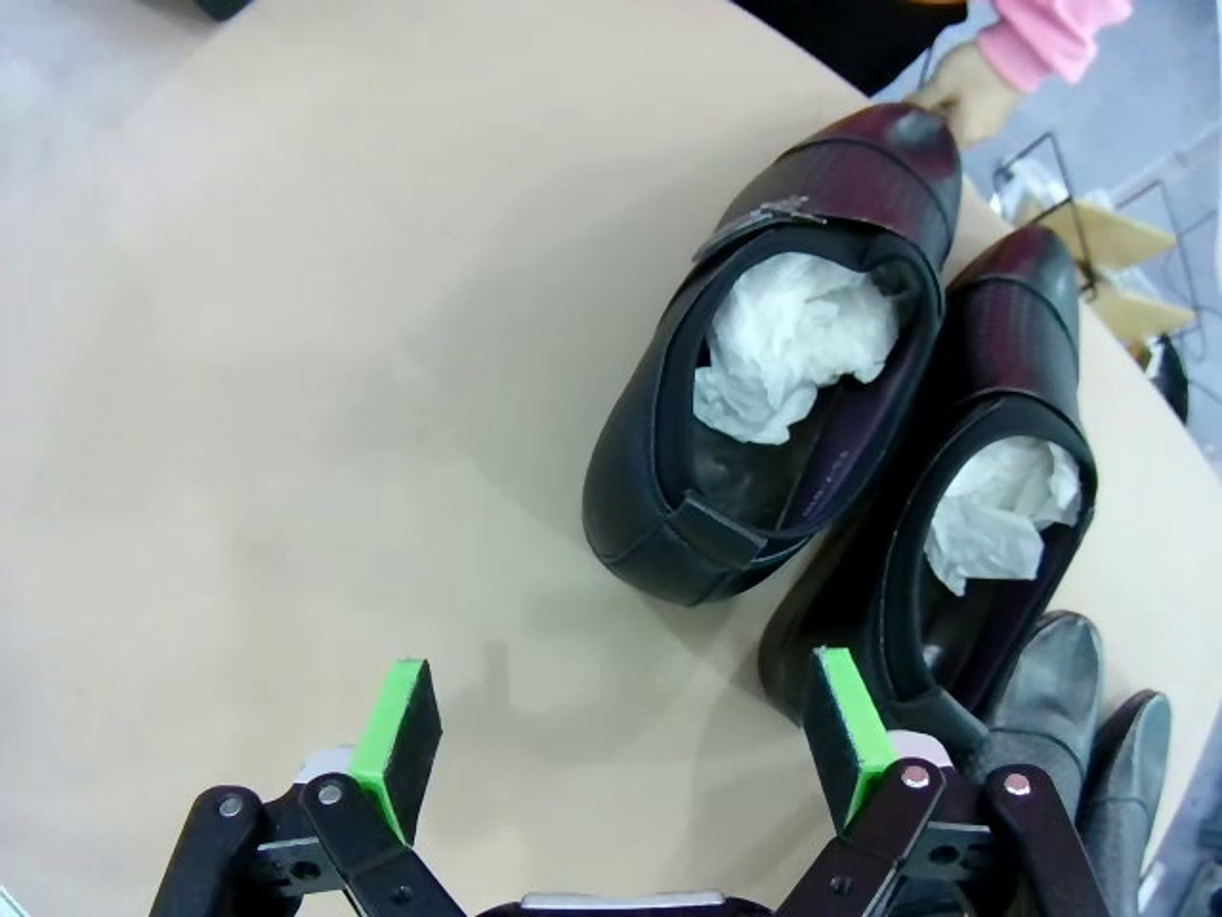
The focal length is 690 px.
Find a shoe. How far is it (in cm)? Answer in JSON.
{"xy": [694, 514], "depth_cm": 18.4}
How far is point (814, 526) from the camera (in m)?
0.191
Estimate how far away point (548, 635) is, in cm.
25.6
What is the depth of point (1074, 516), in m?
0.207
